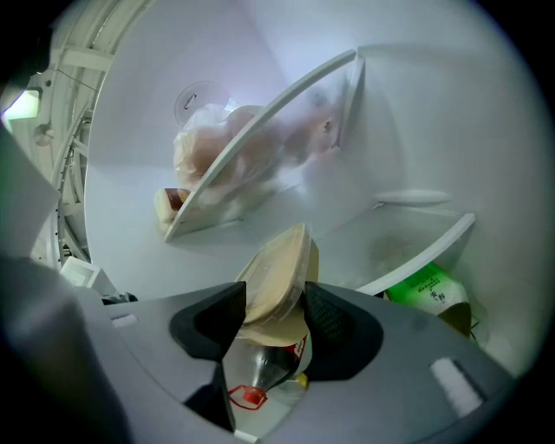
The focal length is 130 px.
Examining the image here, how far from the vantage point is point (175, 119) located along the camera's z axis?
195mm

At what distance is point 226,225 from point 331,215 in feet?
1.020

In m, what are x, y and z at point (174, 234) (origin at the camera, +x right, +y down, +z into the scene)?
(-0.203, 0.028, 0.220)

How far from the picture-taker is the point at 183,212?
17.7 cm

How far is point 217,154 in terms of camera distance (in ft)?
0.441

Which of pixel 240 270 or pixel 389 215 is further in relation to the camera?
pixel 240 270

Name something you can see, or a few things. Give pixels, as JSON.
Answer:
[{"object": "green packet", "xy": [428, 290]}, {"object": "red cap", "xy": [254, 396]}]

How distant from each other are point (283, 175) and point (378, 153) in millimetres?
218

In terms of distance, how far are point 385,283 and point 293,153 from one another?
24.9 centimetres

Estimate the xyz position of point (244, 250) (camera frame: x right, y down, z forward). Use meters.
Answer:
(-0.102, 0.091, 0.389)

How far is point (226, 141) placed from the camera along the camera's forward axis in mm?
131

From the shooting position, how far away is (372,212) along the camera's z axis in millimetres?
311

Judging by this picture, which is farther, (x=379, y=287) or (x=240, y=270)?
(x=240, y=270)

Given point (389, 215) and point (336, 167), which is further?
point (336, 167)

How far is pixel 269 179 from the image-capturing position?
30.0 cm

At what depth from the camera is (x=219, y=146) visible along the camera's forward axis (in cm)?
13.1

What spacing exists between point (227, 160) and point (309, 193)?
0.895 ft

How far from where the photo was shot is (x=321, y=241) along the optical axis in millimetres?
376
